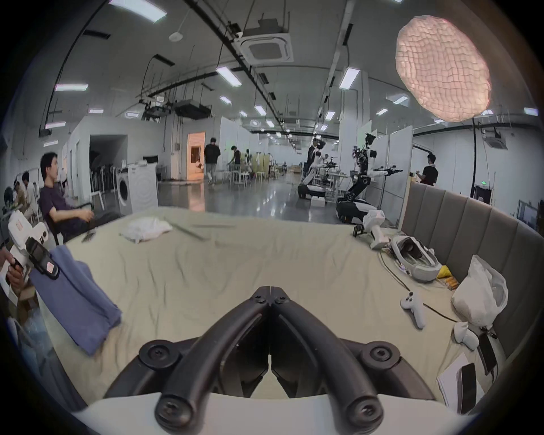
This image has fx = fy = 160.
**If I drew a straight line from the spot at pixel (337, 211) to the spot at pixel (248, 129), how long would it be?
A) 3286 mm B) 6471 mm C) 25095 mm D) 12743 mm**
B

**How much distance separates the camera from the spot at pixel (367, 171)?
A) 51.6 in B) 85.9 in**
B

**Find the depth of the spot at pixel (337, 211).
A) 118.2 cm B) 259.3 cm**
B

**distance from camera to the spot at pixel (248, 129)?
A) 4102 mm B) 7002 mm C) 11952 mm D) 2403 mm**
B

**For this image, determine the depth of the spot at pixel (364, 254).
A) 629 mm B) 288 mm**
A

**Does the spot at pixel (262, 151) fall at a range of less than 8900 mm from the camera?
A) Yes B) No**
A

